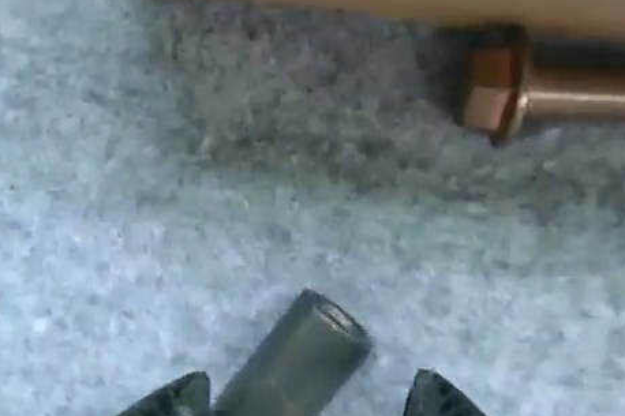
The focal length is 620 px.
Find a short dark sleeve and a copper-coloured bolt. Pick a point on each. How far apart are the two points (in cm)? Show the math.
Short dark sleeve: at (289, 382), depth ≈ 12.8 cm
Copper-coloured bolt: at (583, 89), depth ≈ 11.8 cm
Difference across the image ≈ 7.9 cm
Depth difference = 12.8 − 11.8 = 1.0 cm
Total distance = √(difference across the image² + depth difference²) = √(7.9² + 1.0²) = 8.0 cm
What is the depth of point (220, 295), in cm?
14.5
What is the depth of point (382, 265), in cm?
13.5
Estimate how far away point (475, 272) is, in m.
0.130
